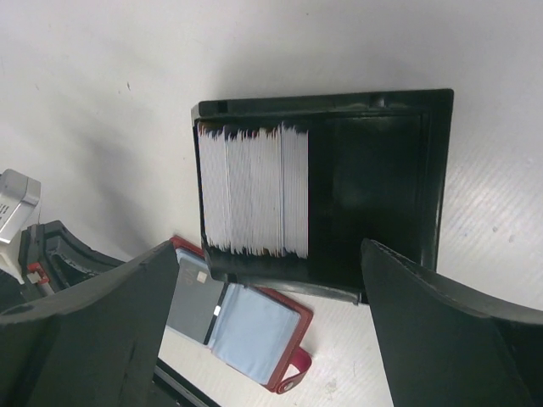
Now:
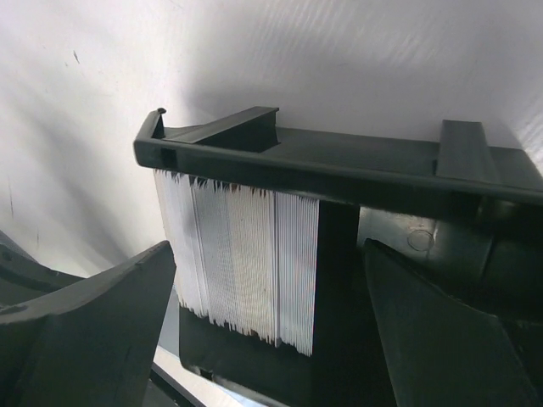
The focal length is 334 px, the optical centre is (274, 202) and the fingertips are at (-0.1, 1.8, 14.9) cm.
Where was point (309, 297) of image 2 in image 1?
[304, 208]
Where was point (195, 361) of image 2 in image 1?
[223, 272]
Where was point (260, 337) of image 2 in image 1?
[270, 252]
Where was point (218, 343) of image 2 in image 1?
[239, 263]
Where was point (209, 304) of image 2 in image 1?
[231, 236]
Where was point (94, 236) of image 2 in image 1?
[117, 231]
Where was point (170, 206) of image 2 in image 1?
[208, 161]
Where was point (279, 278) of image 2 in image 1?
[284, 197]
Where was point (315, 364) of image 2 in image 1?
[310, 263]
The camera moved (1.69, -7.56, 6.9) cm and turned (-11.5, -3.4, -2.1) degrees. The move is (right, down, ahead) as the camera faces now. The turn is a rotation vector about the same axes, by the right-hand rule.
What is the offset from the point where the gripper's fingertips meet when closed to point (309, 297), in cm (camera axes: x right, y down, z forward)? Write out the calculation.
In image 1: (304, 208)
Lens distortion: small
Without the rotation = (304, 208) rotated by (11.5, 3.4, 2.1) degrees = (326, 142)
Shift in y = 142 - 297 = -155 px
Pixels from centre = 142 - 202 = -60 px
Depth = (focal length * move down - pixels from centre * move ahead) / shift = (334 * (-7.56) - (-60) * 6.9) / (-155) = (-2525.04 - (-414)) / (-155) = -2111.04 / (-155) = 13.6 cm
Right of the camera = (x - centre x) * depth / focal length = (309 - 274) * 13.6 / 334 = 1.4 cm
Down from the camera = (y - centre y) * depth / focal length = (297 - 202) * 13.6 / 334 = 3.9 cm
From the fingertips = (right, down, depth) - fingertips = (1.4, 3.9, 13.6) - (-0.1, 1.8, 14.9) = (1.5, 2.1, -1.3) cm
Between the fingers? yes
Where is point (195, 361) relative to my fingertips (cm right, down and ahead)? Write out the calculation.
In image 1: (223, 272)
Lens distortion: small
Without the rotation = (223, 272) rotated by (11.5, 3.4, 2.1) degrees = (243, 202)
Shift in y = 202 - 361 = -159 px
Pixels from centre = 202 - 202 = 0 px
Depth = (focal length * move down - pixels from centre * move ahead) / shift = (334 * (-7.56) - 0 * 6.9) / (-159) = (-2525.04 - 0) / (-159) = -2525.04 / (-159) = 15.9 cm
Right of the camera: about -3.9 cm
Down from the camera: about 7.7 cm
From the fingertips = (right, down, depth) - fingertips = (-3.9, 7.7, 15.9) - (-0.1, 1.8, 14.9) = (-3.8, 5.9, 1.0) cm
Between the fingers? no
